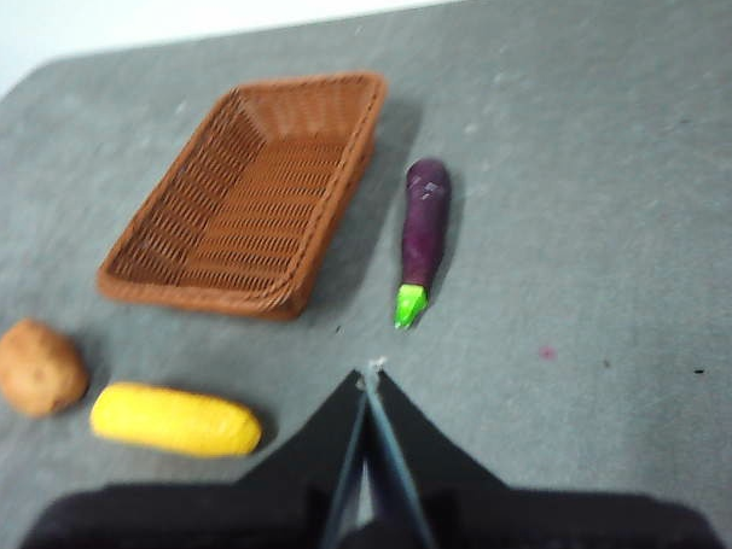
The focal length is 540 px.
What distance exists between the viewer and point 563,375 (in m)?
0.356

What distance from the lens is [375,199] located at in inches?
20.10

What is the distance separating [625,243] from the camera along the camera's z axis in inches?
15.92

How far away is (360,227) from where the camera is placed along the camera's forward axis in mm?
492

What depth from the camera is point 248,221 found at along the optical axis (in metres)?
0.536

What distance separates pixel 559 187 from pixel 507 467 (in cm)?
24.0

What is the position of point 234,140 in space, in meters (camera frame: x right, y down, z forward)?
(-0.138, -0.142, 0.579)

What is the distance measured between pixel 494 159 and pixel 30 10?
32.64 inches

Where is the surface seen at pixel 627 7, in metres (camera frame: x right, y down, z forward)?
(0.282, -0.289, 0.587)

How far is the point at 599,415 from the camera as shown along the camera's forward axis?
334mm

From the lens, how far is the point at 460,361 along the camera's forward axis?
0.382m

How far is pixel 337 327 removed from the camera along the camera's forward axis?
1.412 feet

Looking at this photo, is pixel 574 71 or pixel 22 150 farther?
pixel 22 150

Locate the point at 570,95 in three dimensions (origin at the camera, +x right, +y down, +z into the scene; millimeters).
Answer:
(197, -172, 524)

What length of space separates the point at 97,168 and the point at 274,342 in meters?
0.397

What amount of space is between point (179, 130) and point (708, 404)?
620 mm

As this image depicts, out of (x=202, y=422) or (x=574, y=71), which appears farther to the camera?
(x=574, y=71)

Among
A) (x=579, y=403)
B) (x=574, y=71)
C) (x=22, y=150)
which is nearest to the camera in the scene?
(x=579, y=403)

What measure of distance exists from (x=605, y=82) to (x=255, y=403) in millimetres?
434

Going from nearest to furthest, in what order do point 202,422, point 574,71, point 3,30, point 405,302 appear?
point 202,422 → point 405,302 → point 574,71 → point 3,30

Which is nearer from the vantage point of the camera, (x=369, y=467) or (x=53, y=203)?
(x=369, y=467)

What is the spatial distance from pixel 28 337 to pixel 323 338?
0.795ft

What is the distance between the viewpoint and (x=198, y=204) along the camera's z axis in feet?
1.762
